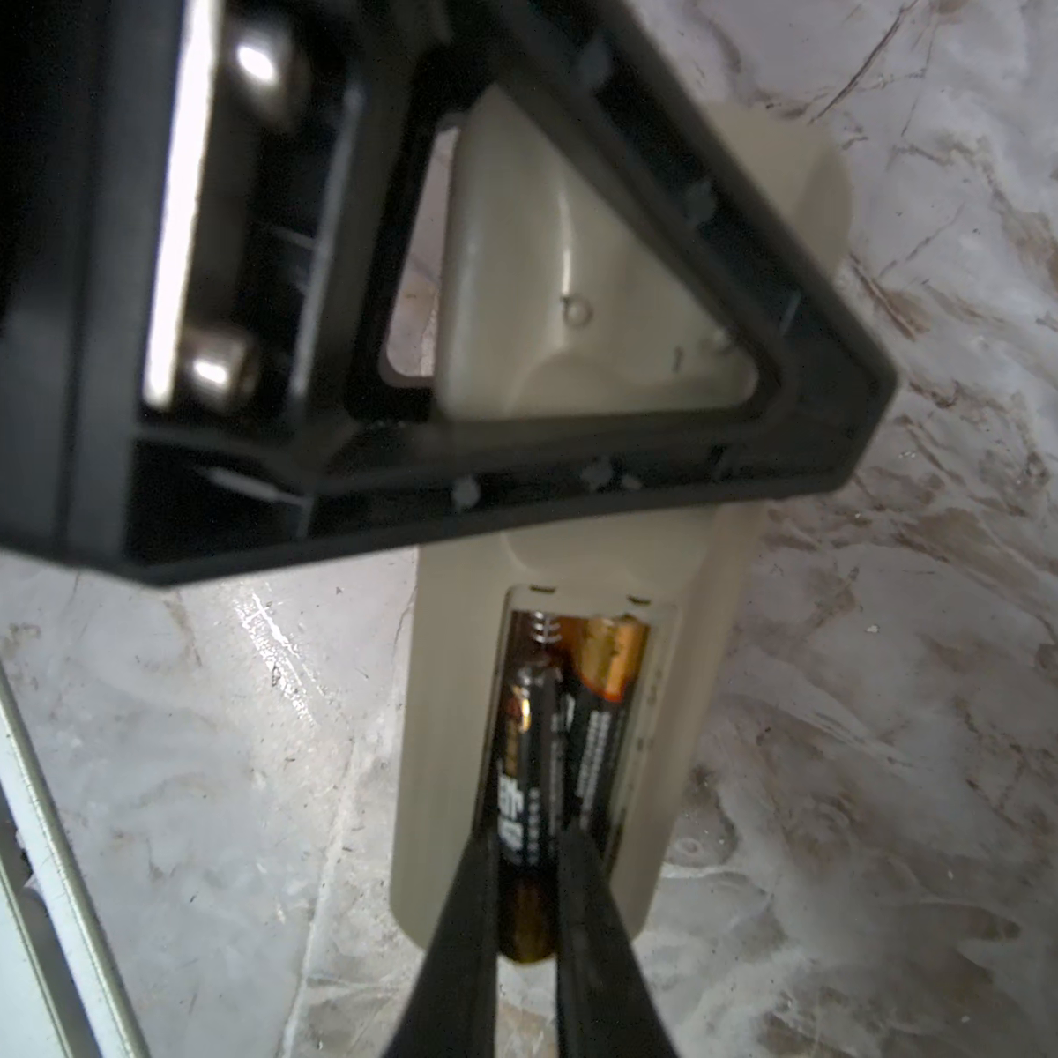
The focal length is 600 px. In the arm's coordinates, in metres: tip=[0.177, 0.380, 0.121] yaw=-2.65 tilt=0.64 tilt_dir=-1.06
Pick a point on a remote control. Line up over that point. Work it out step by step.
Remote control: at (456, 733)
Spot straight below the gripper: (520, 862)
Error right in the image ≈ -0.010 m
Error up in the image ≈ 0.020 m
Image right, in the arm's axes = (cos(yaw), sin(yaw)) = (cos(-2.65), sin(-2.65)) = (-0.882, -0.472)
Image up, in the arm's axes = (-sin(yaw), cos(yaw)) = (0.472, -0.882)
Move = error right × image right + error up × image up = -0.010 × (-0.882, -0.472) + 0.020 × (0.472, -0.882) = (0.018, -0.013) m
New position = tip + move = (0.177, 0.380) + (0.018, -0.013) = (0.195, 0.367) m
Length of the move = √(0.018² + (-0.013)²) = 0.022 m
Lined up already (within 0.02 m)? 0.022 ≥ 0.02, so no
